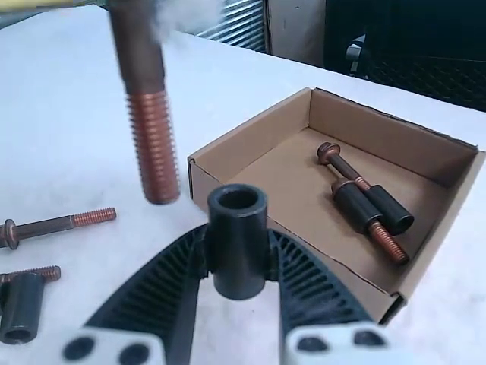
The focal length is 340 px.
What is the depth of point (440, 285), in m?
0.22
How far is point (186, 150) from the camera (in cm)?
31.3
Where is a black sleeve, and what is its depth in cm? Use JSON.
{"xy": [237, 242], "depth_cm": 11.4}
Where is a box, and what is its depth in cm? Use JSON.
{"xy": [319, 107], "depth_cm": 32.3}
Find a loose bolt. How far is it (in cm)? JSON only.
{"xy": [59, 223], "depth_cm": 23.2}
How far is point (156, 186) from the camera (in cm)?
8.4
